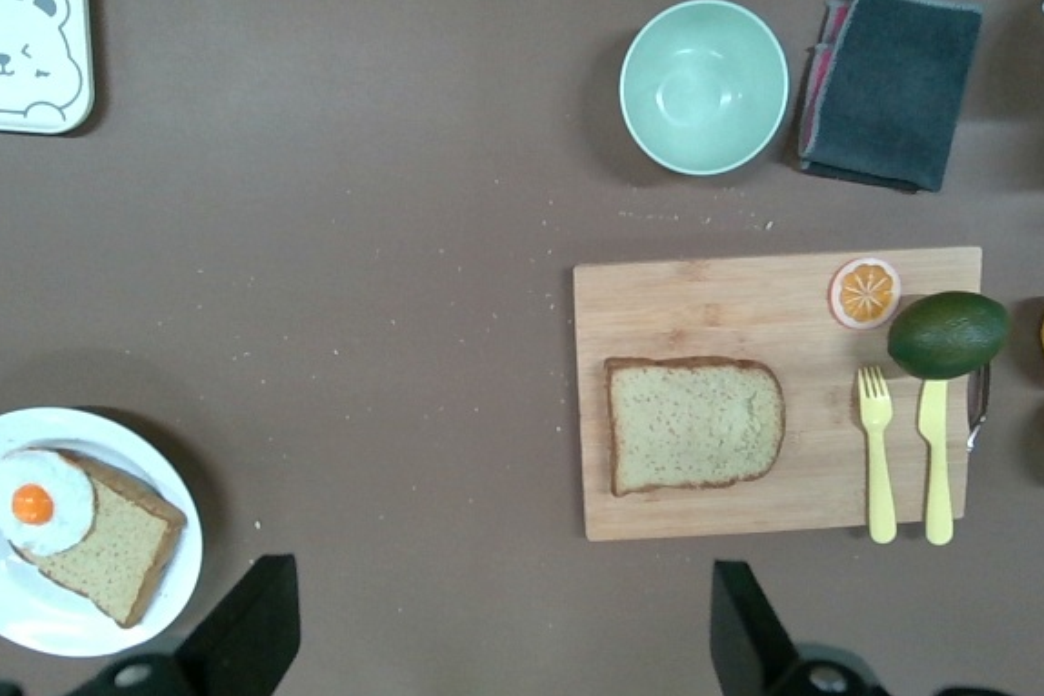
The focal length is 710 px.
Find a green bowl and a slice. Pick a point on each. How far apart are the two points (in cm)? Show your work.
Green bowl: pixel (704, 71), depth ≈ 52.8 cm
Slice: pixel (695, 422), depth ≈ 56.4 cm
Gap in the image plane ≈ 26.9 cm
Depth gap = 56.4 − 52.8 = 3.6 cm
Straight-line distance = √(gap in the image plane² + depth gap²) = √(26.9² + 3.6²) = 27.1 cm
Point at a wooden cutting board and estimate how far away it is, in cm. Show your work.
Position in the image: (737, 308)
Edges: (578, 403), (918, 387)
Size in pixels = √((918 − 578)² + (403 − 387)²) = 340 px
Actual size ≈ 28.0 cm
Depth = focal length × actual size ÷ size in pixels = 710 × 28.0 ÷ 340 = 58.5 cm
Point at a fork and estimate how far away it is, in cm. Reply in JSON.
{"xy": [870, 380], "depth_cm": 57.1}
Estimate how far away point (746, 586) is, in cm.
13.3
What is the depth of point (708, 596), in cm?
62.9
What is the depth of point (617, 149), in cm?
55.3
